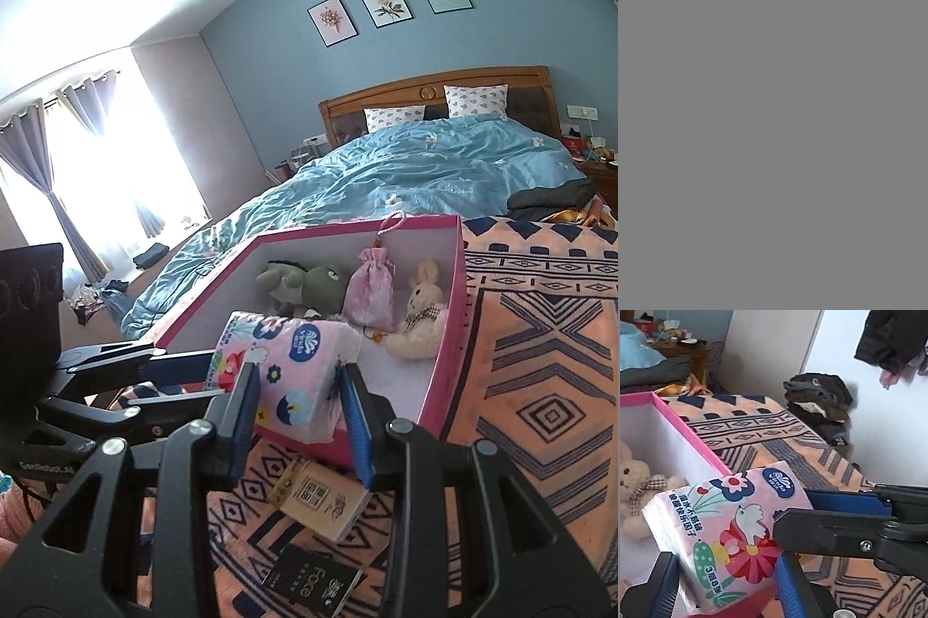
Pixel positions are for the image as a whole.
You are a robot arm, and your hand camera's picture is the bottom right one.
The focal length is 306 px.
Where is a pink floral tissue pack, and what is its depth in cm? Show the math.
Pixel: (728, 529)
Edges: (713, 478), (762, 589)
Apparent size = √((762 − 713)² + (589 − 478)²) = 121 px
Real size ≈ 5.1 cm
Depth = focal length × real size ÷ apparent size = 306 × 5.1 ÷ 121 = 12.9 cm
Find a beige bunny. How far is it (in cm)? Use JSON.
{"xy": [629, 485], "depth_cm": 30.0}
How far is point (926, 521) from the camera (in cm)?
15.0
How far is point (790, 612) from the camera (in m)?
0.091
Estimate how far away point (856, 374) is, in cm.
154.8
